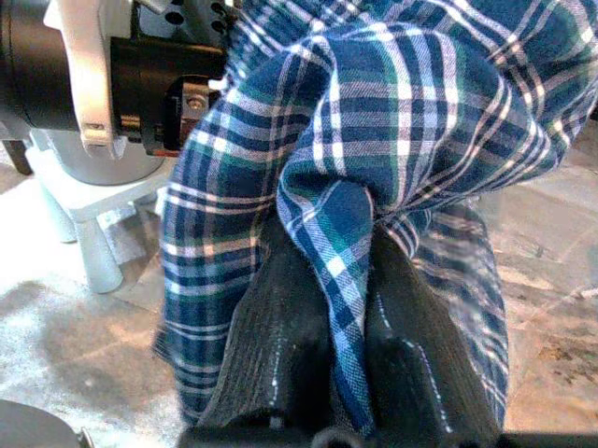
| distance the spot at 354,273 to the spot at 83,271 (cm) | 111.9 |
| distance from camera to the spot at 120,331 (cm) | 91.1 |
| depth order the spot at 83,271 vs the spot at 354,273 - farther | spot at 83,271 |
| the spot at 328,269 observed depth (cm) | 6.4 |
